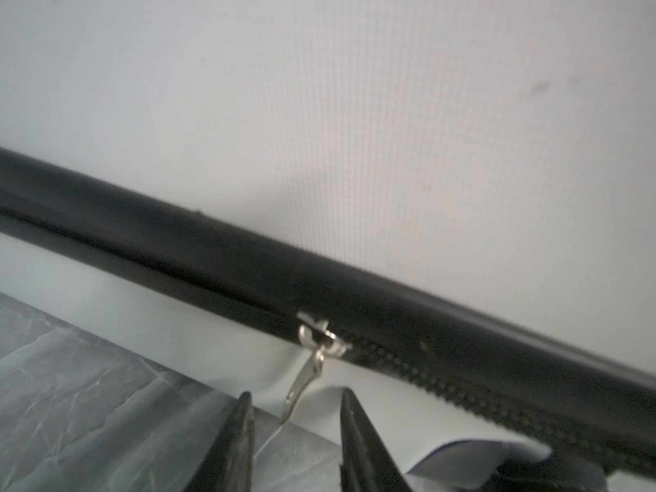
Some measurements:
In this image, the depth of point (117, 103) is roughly 6.0 cm.
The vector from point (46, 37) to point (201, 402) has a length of 17.4 cm.
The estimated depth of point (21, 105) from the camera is 6.5 cm.
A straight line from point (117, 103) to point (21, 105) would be 3.2 cm long.
